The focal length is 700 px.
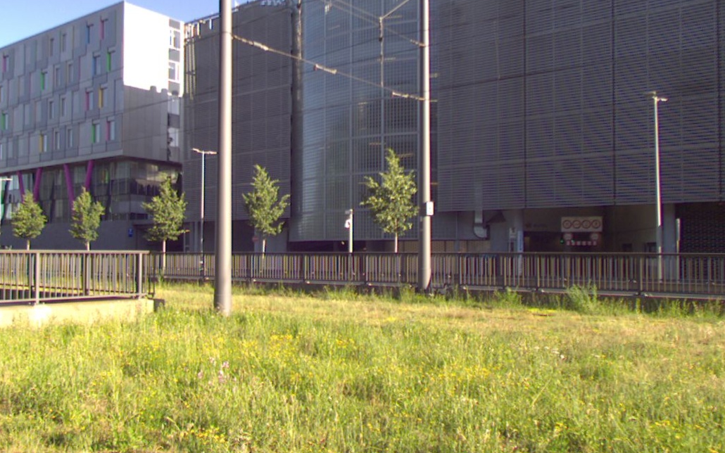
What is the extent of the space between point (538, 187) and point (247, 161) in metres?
25.7

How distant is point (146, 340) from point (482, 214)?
42642 millimetres

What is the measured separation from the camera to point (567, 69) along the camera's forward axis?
151 ft

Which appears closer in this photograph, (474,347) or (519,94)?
(474,347)

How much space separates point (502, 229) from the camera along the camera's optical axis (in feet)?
166

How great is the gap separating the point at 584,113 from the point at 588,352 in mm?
38285

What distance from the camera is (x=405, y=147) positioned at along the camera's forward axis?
170 ft

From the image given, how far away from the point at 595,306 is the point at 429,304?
4.16 m

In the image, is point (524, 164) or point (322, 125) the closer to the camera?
point (524, 164)

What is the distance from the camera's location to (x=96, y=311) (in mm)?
13160

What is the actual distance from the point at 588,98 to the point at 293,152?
23926 millimetres

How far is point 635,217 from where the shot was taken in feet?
166

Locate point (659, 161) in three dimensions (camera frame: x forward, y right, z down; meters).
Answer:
(43.03, 16.75, -3.65)

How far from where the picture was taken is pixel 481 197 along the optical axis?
48765 millimetres

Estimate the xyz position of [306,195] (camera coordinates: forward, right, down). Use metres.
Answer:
(57.11, -4.66, -2.43)

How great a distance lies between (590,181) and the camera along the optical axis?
44950mm

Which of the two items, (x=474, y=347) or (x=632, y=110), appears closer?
(x=474, y=347)

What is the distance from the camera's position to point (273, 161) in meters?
62.3

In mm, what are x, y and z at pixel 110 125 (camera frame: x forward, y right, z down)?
(73102, -27297, -10641)

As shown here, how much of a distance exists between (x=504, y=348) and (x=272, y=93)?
55.4 meters

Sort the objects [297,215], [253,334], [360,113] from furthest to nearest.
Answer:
[297,215] → [360,113] → [253,334]

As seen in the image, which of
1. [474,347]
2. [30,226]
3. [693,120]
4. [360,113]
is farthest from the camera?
[30,226]

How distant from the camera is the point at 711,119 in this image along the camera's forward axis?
42.6 metres
